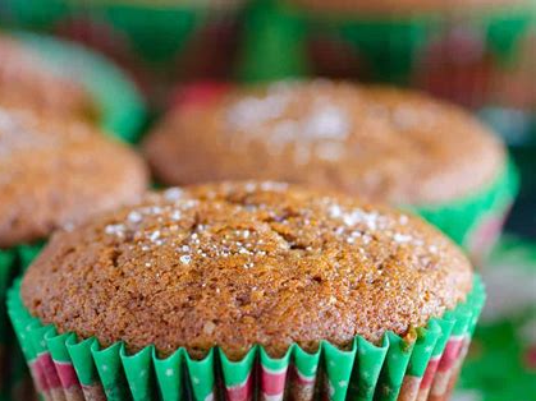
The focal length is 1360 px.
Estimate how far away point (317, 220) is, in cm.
21.2
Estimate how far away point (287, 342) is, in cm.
18.8
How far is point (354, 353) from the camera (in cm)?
18.9
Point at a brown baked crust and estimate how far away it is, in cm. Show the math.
Position in the image: (244, 271)
Edge pixels: (26, 279), (467, 263)
Span in the image = sqrt((467 - 26)**2 + (279 - 263)**2) = 441 px
Real span ~ 6.5 cm
Depth = focal length * real span / span in the image = 1360 * 6.5 / 441 = 20.0 cm
